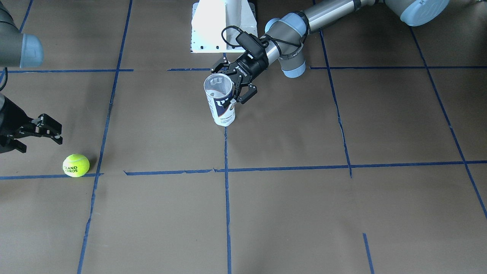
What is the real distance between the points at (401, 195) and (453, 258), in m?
0.211
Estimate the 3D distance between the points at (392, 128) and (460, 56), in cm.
49.6
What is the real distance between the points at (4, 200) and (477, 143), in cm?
153.0
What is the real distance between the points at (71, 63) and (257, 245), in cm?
92.1
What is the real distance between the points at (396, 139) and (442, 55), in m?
0.477
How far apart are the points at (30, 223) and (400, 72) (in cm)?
134.9
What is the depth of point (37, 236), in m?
0.731
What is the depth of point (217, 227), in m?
0.764
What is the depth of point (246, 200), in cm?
80.3
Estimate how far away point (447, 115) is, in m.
0.961
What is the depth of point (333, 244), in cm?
75.9
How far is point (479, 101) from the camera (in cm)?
98.4
